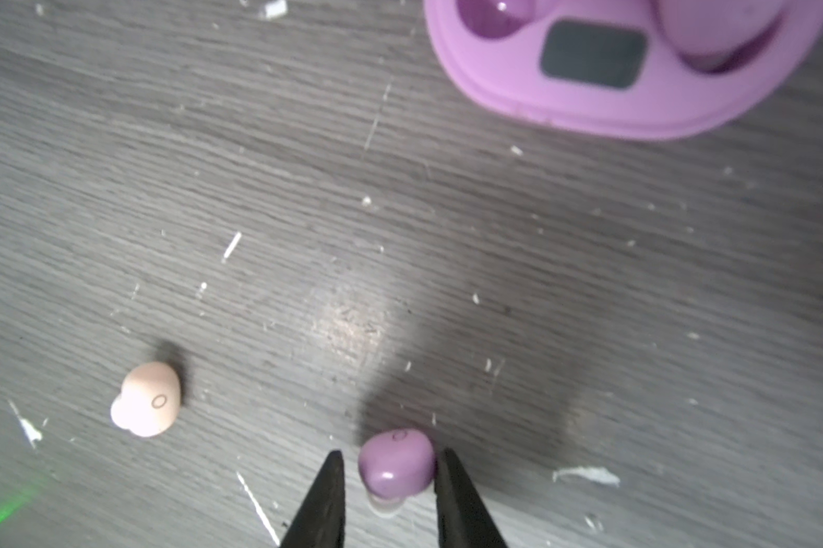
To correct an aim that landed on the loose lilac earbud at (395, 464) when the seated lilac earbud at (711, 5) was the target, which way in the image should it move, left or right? right
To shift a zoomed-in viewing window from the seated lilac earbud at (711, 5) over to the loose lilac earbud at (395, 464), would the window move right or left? left
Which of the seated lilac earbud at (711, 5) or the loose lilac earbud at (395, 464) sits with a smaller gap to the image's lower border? the loose lilac earbud
